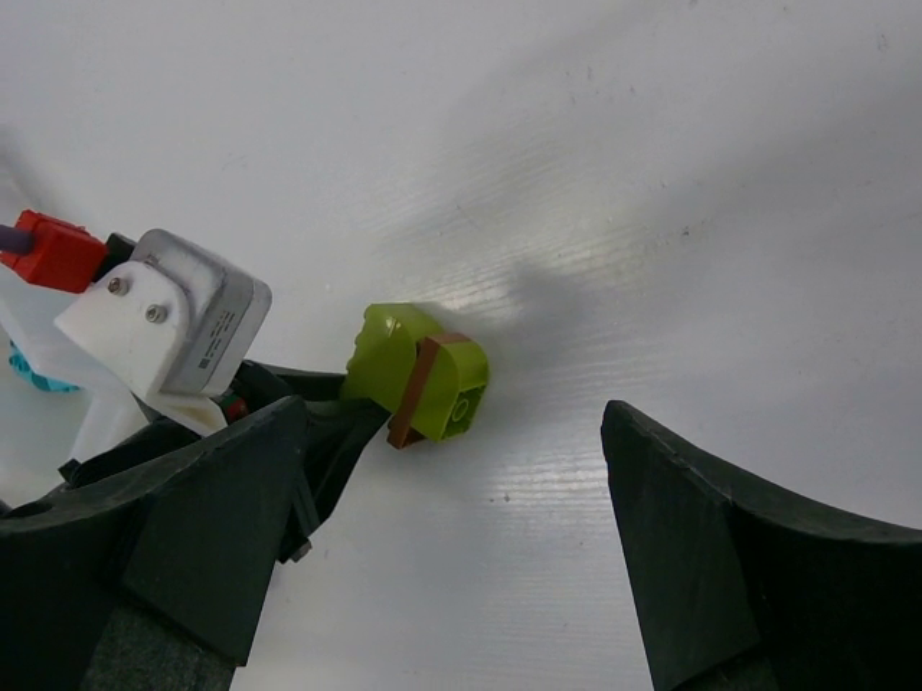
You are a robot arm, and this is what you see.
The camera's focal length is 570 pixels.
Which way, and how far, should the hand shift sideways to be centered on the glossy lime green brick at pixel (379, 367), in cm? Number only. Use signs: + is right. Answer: -4.4
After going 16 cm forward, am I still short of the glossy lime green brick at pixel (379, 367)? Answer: no
